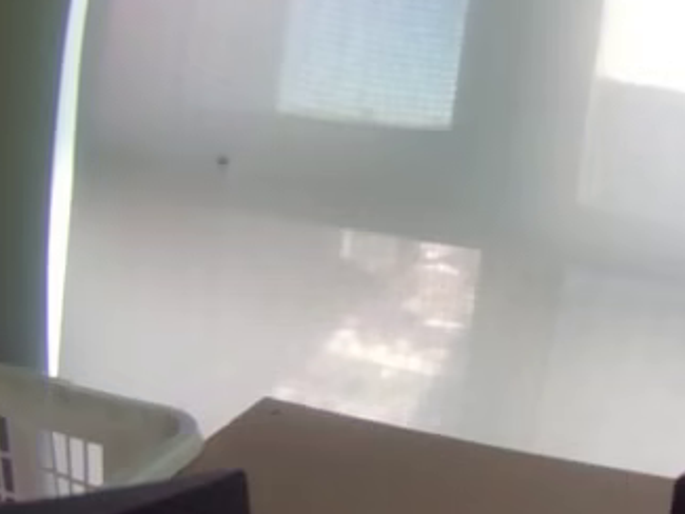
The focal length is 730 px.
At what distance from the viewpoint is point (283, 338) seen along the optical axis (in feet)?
2.487

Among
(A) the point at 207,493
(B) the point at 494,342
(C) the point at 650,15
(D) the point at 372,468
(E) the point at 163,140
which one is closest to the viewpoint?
(A) the point at 207,493

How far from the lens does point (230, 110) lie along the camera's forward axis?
2.479 feet

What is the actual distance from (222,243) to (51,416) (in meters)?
0.269

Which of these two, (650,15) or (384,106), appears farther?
(384,106)

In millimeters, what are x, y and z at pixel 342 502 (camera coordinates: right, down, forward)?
(-3, 160, 458)

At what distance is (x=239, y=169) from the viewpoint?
2.487 ft

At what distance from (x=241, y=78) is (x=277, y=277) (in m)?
0.212

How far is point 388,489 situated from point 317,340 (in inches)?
10.97

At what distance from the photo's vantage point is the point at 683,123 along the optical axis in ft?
1.963

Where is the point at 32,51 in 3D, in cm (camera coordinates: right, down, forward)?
(-40.9, -26.8, 86.2)

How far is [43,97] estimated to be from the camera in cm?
86.1

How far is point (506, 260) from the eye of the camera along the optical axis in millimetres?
668

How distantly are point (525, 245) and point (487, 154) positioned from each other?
0.302 feet

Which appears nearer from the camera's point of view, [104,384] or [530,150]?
[530,150]

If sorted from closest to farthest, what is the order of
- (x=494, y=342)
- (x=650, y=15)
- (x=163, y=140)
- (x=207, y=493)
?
1. (x=207, y=493)
2. (x=650, y=15)
3. (x=494, y=342)
4. (x=163, y=140)

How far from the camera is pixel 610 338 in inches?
25.23

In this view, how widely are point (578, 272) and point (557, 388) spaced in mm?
114

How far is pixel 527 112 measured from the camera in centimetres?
64.8

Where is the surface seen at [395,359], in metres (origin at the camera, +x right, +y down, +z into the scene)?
(0.052, 0.101, 0.716)

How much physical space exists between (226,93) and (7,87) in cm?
35.7

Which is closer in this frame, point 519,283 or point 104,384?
point 519,283

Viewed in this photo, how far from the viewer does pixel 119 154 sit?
0.816m
